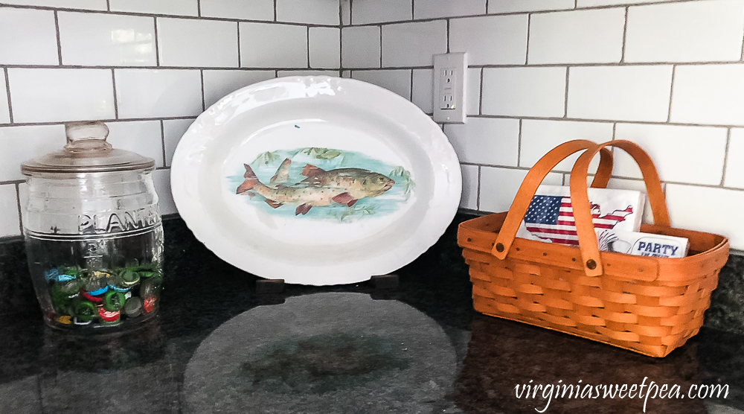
What's the length of the vector from the outlet cover plate at pixel (449, 87) to the jar lid at pixel (86, 154)? (in m) Just the number.
Answer: 0.563
Please determine whether the orange wicker basket at pixel (589, 272) is closer to the camera than the outlet cover plate at pixel (449, 87).
Answer: Yes
Camera distance of the surface at (446, 112)? (in m) Just the number.
Answer: 1.336
i need the depth for the white oval platter at pixel (315, 181)
(in m) Just the number.
Answer: 1.296
